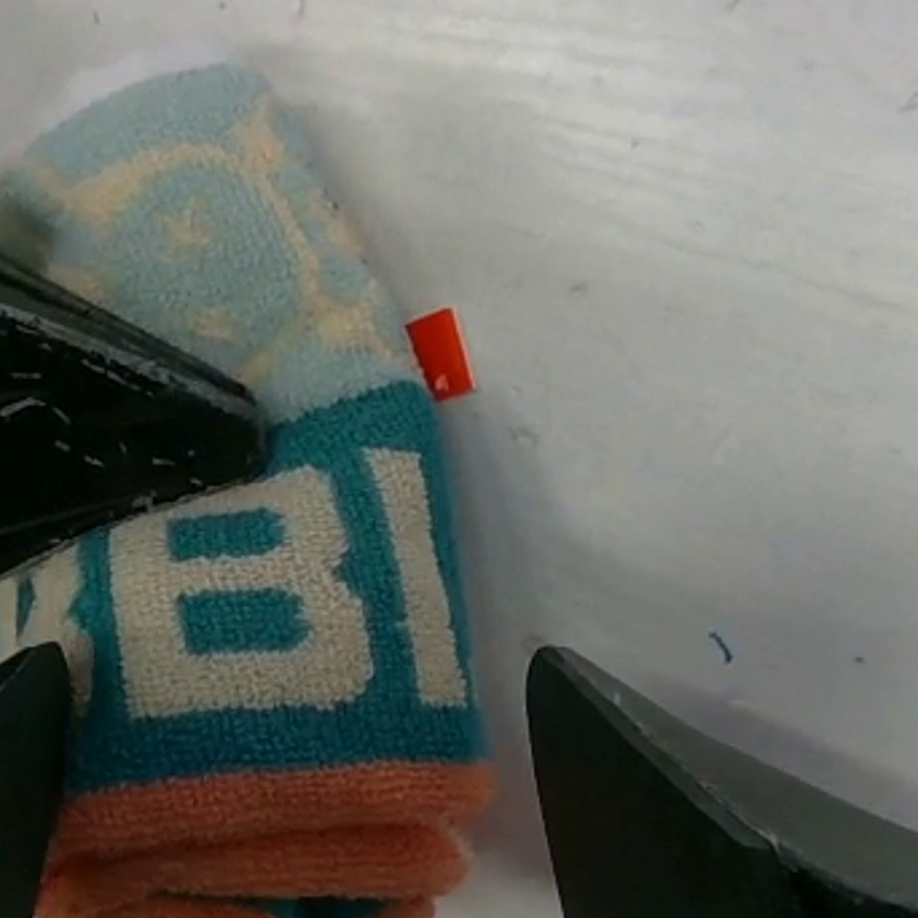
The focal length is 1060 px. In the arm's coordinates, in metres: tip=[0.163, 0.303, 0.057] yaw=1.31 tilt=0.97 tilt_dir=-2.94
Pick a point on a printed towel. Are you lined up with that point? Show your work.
Printed towel: pixel (259, 610)
Where the gripper would land, going straight down: (296, 672)
Error right in the image ≈ -0.004 m
Error up in the image ≈ 0.009 m
Image right, in the arm's axes = (cos(yaw), sin(yaw)) = (cos(1.31), sin(1.31)) = (0.258, 0.966)
Image up, in the arm's axes = (-sin(yaw), cos(yaw)) = (-0.966, 0.258)
Move = error right × image right + error up × image up = -0.004 × (0.258, 0.966) + 0.009 × (-0.966, 0.258) = (-0.010, -0.002) m
Target = tip + move = (0.163, 0.303) + (-0.010, -0.002) = (0.153, 0.301) m
Length of the move = √((-0.010)² + (-0.002)²) = 0.010 m
Lined up (within 0.02 m)? 0.010 < 0.02, so yes
